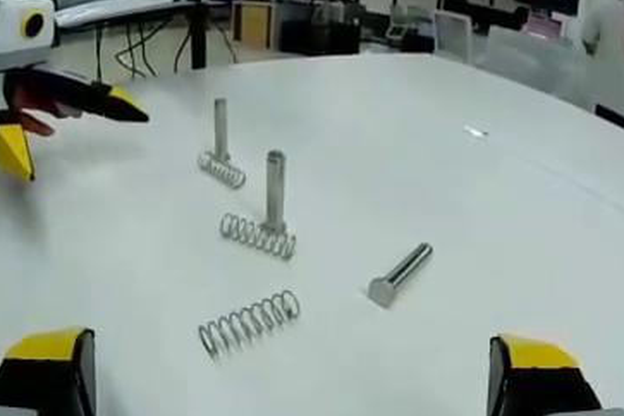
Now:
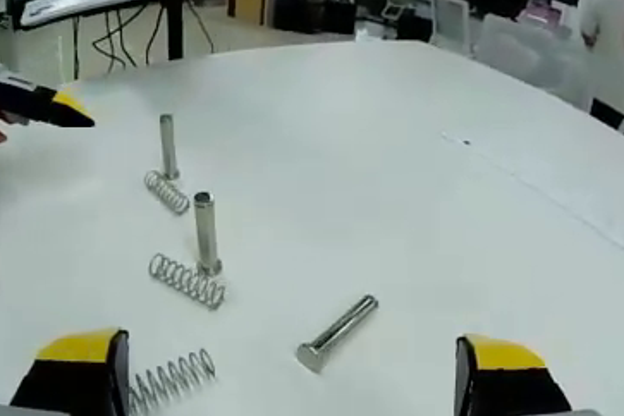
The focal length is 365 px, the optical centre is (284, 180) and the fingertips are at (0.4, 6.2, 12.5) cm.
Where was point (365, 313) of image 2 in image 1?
[424, 255]
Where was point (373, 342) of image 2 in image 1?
[430, 285]
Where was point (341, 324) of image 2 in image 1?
[406, 263]
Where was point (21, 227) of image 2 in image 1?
[77, 204]
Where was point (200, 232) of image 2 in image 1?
[269, 192]
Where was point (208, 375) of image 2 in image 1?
[290, 314]
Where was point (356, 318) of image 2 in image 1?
[419, 259]
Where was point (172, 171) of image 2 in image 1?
[223, 154]
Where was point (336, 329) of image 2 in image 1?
[403, 266]
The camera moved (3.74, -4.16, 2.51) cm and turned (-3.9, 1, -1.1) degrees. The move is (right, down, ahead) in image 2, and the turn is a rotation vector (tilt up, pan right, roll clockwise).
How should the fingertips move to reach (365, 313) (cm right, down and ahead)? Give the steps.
In image 1: (424, 255)
Lens distortion: small
Without the rotation = (424, 255) rotated by (3.9, -1, 1.1) degrees = (414, 232)
Disparity in y = 232 − 313 = -81 px
Pixels from centre = 232 − 180 = 52 px
Depth = (focal length × move down − pixels from centre × move ahead) / disparity = (365 × (-4.16) − 52 × 2.51) / (-81) = (-1518.4 − 130.52) / (-81) = -1648.92 / (-81) = 20.4 cm
Right of the camera ≈ 4.8 cm
Down from the camera ≈ 7.9 cm
Offset = (right, down, depth) − fingertips = (4.8, 7.9, 20.4) − (0.4, 6.2, 12.5) = (4.4, 1.7, 7.9) cm
Would the fingertips close on that exact spot? no
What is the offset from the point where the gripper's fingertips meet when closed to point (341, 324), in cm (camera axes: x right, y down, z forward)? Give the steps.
In image 1: (406, 263)
Lens distortion: small
Without the rotation = (406, 263) rotated by (3.9, -1, 1.1) degrees = (396, 239)
Disparity in y = 239 − 324 = -85 px
Pixels from centre = 239 − 180 = 59 px
Depth = (focal length × move down − pixels from centre × move ahead) / disparity = (365 × (-4.16) − 59 × 2.51) / (-85) = (-1518.4 − 148.09) / (-85) = -1666.49 / (-85) = 19.6 cm
Right of the camera ≈ 3.2 cm
Down from the camera ≈ 8.2 cm
Offset = (right, down, depth) − fingertips = (3.2, 8.2, 19.6) − (0.4, 6.2, 12.5) = (2.8, 2.0, 7.1) cm
Would the fingertips close on that exact spot? no
